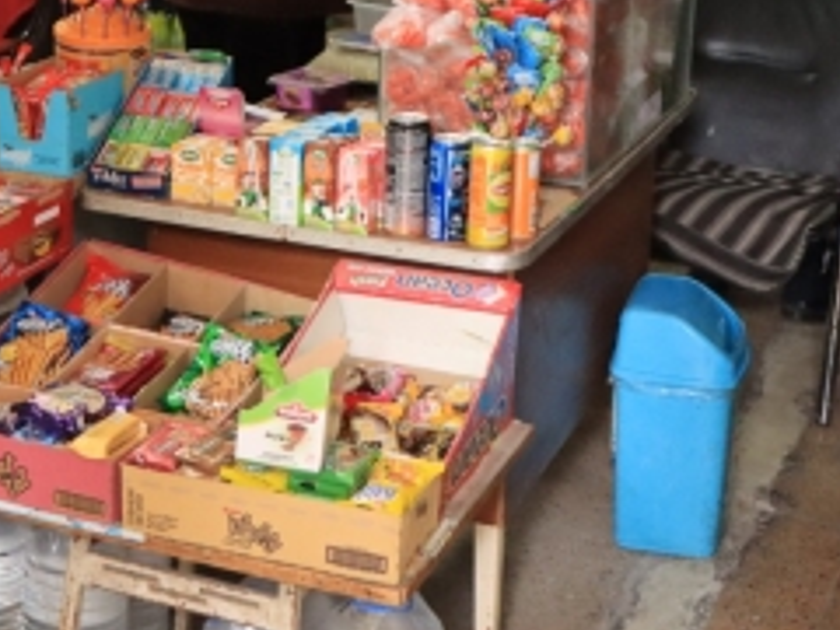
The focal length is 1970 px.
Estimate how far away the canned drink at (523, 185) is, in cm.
337.5
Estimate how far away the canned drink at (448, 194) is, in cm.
337.7
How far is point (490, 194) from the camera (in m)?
3.34
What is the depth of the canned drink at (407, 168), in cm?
341.2
